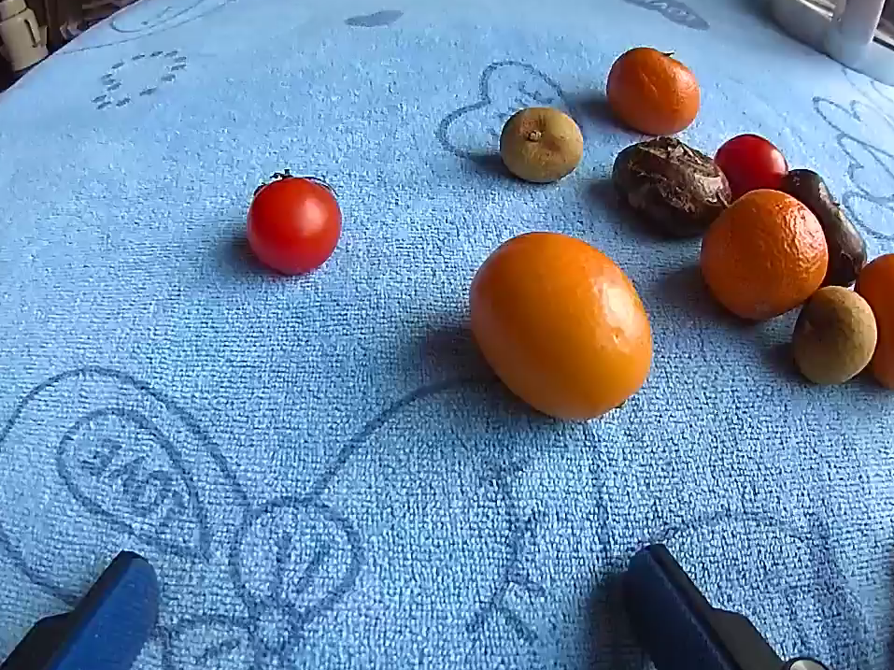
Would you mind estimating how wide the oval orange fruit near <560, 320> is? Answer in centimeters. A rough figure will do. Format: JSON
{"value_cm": 4}
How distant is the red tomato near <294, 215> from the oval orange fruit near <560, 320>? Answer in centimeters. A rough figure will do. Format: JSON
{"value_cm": 8}
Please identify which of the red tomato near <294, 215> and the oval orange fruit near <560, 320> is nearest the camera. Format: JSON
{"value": "oval orange fruit"}
